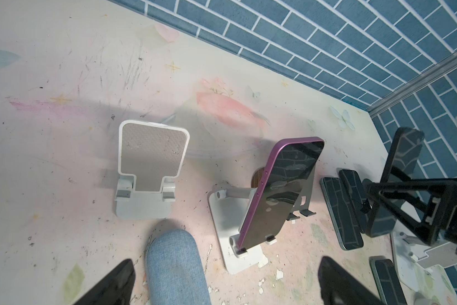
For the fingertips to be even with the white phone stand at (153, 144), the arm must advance 12.0 cm.
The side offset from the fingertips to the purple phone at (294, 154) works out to 6.8 cm to the right.
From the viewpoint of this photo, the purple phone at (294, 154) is 17.8 cm away.
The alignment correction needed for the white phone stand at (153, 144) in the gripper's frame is 7.2 cm to the left and 1.2 cm up.
